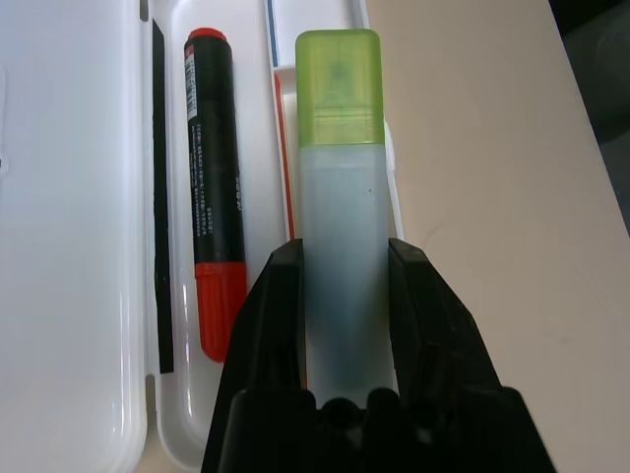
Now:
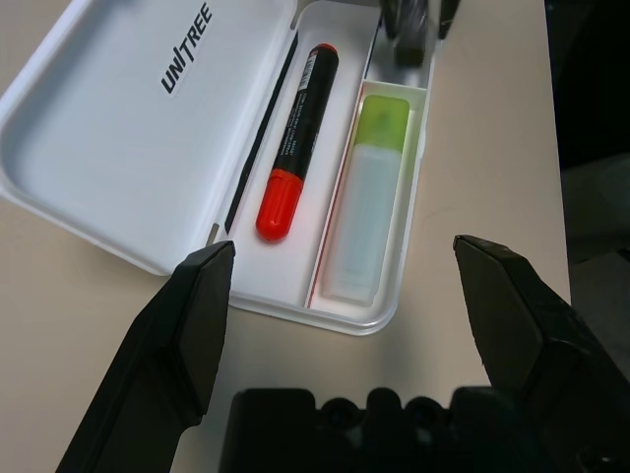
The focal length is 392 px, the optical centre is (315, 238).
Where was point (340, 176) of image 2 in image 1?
[289, 231]
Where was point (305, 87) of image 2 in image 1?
[195, 113]
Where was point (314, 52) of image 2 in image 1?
[189, 49]
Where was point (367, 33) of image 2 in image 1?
out of view
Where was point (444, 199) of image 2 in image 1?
[437, 208]
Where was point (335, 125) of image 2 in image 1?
[257, 149]
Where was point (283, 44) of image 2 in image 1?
[142, 49]
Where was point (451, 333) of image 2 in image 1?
hidden
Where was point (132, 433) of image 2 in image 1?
on the gripper
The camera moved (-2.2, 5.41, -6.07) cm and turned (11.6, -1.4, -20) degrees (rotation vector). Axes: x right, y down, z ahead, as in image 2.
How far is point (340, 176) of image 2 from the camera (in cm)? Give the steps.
In image 1: (289, 231)
Lens distortion: small
With the camera's turn undone = (289, 231) rotated by (-11.6, 1.4, 20) degrees = (288, 303)
Disparity in y = 303 − 176 = 127 px
Pixels from centre = 303 − 238 = 65 px
Depth = (focal length × move down − pixels from centre × move ahead) / disparity = (392 × 5.41 − 65 × (-6.07)) / 127 = (2120.72 − (-394.55)) / 127 = 2515.27 / 127 = 19.8 cm
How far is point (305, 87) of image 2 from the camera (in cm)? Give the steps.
In image 1: (195, 113)
Lens distortion: small
With the camera's turn undone = (195, 113) rotated by (-11.6, 1.4, 20) degrees = (245, 166)
Disparity in y = 166 − 87 = 79 px
Pixels from centre = 166 − 238 = -72 px
Depth = (focal length × move down − pixels from centre × move ahead) / disparity = (392 × 5.41 − (-72) × (-6.07)) / 79 = (2120.72 − 437.04) / 79 = 1683.68 / 79 = 21.3 cm
